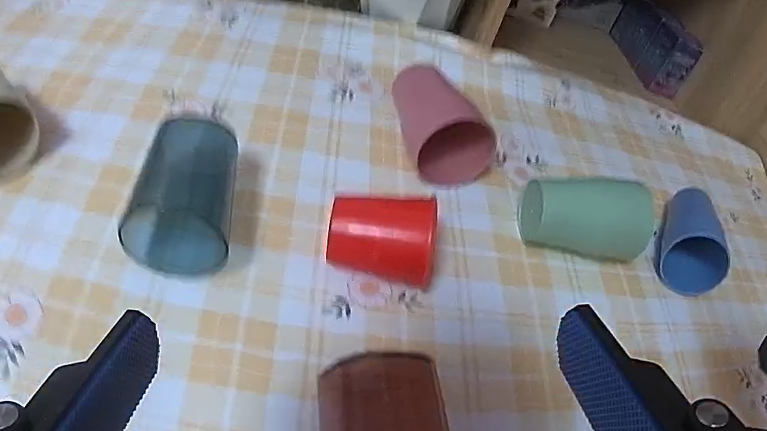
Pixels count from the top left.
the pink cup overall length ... 113mm
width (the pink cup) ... 63mm
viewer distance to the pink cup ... 428mm
